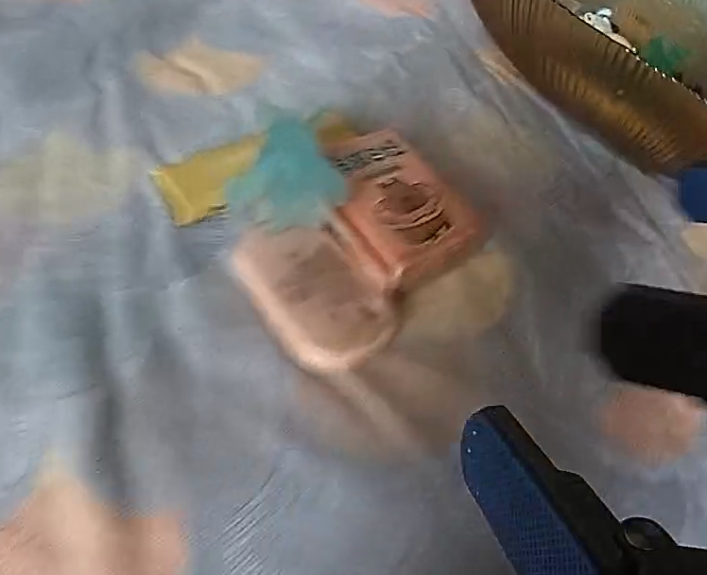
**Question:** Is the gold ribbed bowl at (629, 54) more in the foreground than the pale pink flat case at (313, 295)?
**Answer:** No.

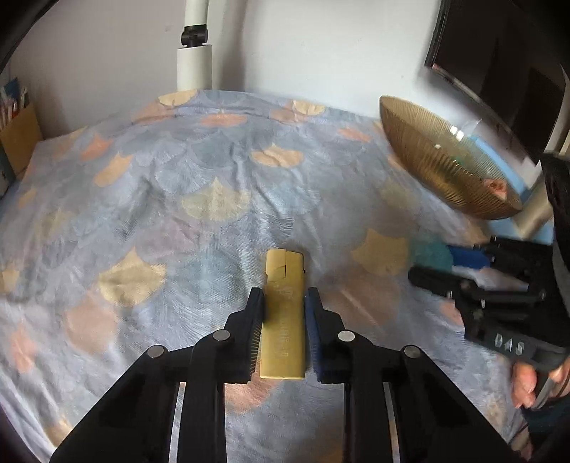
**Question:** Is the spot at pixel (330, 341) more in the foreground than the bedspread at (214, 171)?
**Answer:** Yes.

